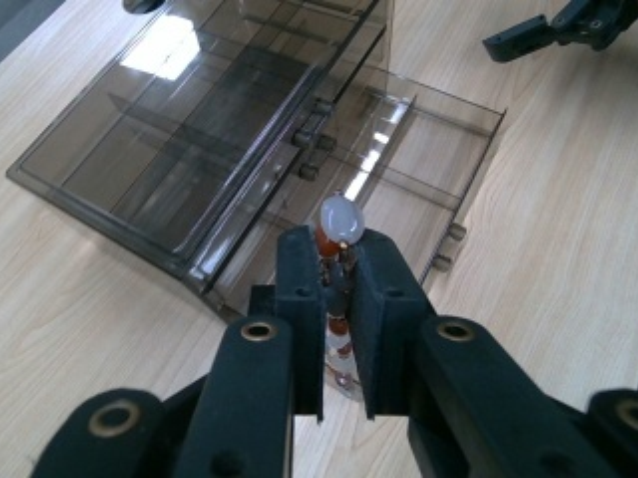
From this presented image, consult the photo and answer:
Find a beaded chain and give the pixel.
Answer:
(337,239)

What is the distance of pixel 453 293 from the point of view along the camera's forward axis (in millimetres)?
295

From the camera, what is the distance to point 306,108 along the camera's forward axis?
24.5 centimetres

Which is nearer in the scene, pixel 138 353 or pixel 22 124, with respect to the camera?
pixel 138 353

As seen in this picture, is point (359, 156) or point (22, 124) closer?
point (359, 156)

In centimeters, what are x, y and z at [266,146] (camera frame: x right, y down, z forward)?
(-2.8, -4.9, 22.7)

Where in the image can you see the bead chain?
(335, 289)

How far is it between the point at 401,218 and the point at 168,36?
209 mm

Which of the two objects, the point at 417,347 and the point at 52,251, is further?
the point at 52,251

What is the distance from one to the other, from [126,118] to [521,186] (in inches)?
11.25

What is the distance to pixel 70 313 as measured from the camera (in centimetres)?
30.0

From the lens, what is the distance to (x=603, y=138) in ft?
1.118

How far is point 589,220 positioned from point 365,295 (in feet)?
0.944

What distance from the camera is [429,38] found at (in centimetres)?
39.4

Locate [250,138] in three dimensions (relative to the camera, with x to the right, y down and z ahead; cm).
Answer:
(-4.0, -5.7, 24.4)

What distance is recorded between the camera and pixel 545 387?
0.269 m

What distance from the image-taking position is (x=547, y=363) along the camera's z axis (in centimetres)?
27.5

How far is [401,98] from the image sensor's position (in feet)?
1.200

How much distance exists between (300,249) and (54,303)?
0.938ft
